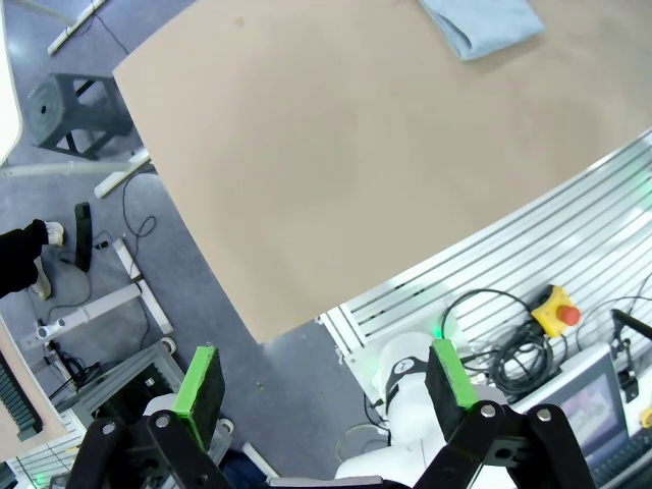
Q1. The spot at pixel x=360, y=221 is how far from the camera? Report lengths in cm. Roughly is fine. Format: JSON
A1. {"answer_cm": 57}

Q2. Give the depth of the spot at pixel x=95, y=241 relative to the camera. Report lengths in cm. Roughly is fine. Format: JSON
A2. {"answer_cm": 165}

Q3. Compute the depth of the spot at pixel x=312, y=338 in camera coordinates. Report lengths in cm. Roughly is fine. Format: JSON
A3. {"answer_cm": 159}

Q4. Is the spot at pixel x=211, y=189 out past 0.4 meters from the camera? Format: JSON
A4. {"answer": true}

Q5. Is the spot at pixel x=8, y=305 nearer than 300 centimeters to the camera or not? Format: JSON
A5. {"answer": true}

